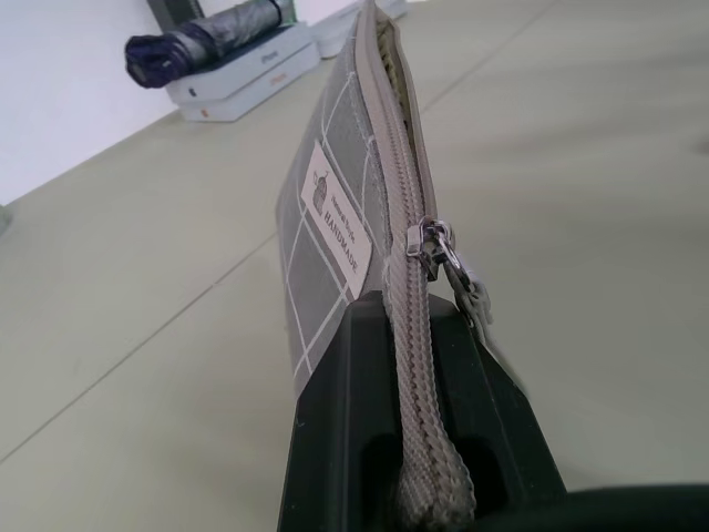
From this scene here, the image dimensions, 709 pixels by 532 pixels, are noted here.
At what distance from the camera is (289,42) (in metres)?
0.544

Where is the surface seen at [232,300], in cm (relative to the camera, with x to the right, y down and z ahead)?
(-7.1, 1.9, 25.4)

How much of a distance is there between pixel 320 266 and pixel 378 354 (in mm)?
82

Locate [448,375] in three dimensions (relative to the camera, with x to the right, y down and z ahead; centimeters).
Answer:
(1.4, 1.6, 6.4)

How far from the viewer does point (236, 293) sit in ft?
0.848

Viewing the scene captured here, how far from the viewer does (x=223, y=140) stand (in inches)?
18.56

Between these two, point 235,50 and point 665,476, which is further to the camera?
point 235,50

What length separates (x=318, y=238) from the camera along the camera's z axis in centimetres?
15.3

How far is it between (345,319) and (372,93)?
0.208ft

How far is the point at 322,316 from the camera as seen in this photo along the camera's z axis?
0.452ft

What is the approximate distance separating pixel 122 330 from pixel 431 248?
24.1 cm

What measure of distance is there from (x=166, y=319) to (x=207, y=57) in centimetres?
36.9

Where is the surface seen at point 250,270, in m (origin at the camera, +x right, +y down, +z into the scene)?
(-0.064, 0.002, 0.272)

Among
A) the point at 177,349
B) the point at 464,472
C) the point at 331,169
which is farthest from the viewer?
the point at 177,349

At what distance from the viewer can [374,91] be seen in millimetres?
110

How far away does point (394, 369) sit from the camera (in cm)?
6.5

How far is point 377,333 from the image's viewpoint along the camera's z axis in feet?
0.231

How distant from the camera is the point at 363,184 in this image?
0.118 meters

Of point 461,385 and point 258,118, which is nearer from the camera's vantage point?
point 461,385

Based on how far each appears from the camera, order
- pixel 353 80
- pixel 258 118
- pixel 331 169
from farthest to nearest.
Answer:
pixel 258 118 → pixel 331 169 → pixel 353 80

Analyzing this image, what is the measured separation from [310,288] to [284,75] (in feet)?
1.543

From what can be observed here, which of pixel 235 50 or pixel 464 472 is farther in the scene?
pixel 235 50

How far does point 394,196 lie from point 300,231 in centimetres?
8.4
